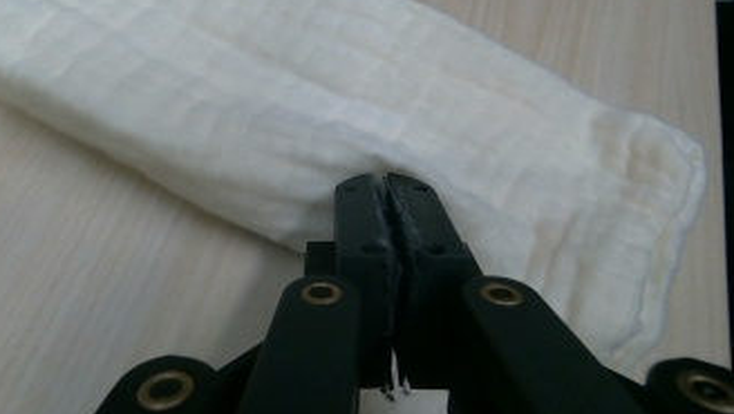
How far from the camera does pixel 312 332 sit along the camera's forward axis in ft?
0.21

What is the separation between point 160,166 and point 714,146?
0.521 feet

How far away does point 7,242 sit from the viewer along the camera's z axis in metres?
0.10

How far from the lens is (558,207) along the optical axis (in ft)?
0.37

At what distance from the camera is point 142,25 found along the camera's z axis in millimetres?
108

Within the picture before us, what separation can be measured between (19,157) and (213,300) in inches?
2.28

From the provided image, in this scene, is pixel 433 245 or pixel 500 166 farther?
pixel 500 166

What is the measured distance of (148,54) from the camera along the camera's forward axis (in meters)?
0.10

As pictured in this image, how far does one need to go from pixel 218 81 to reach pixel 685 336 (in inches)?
5.10

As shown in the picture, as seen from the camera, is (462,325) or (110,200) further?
(110,200)

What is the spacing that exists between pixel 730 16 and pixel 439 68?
357mm

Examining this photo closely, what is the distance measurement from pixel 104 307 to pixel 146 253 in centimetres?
1.4

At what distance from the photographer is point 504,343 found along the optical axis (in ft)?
0.21

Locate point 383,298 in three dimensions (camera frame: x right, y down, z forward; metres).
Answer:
(0.003, 0.015, 0.079)

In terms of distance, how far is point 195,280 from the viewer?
10.7 centimetres

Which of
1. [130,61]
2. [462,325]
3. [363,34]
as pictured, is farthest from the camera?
[363,34]

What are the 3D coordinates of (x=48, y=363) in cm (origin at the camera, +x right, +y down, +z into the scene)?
(-6.5, 3.2, 9.6)

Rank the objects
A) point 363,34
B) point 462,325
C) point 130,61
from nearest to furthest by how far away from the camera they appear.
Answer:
point 462,325 → point 130,61 → point 363,34

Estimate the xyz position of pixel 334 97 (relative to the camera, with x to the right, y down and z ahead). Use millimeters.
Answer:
(-8, -26, 112)

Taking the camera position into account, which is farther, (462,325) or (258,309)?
(258,309)

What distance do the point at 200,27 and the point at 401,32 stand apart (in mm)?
50

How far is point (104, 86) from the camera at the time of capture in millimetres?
98

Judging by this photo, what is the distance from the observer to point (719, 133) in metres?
0.15
